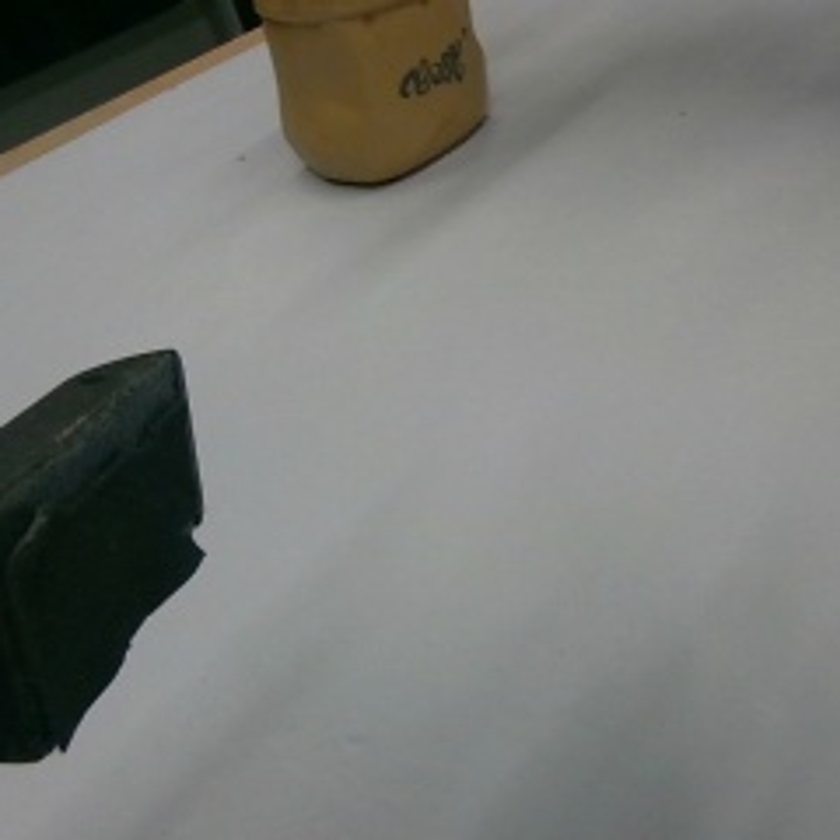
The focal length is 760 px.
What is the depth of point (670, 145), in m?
0.279
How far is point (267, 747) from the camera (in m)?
0.142
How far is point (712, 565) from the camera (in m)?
0.153
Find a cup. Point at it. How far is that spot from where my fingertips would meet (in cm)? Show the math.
Where the fingertips would meet: at (551, 433), depth ≈ 11.2 cm
Cup: at (376, 85), depth ≈ 26.7 cm
Ahead = object depth - fingertip depth = 26.7 - 11.2 = 15.5 cm
Right of the fingertips ≈ -4.8 cm
Down from the fingertips ≈ -12.0 cm
Straight-line distance = √(ahead² + right² + down²) = √(15.5² + (-4.8)² + (-12.0)²) = 20.2 cm
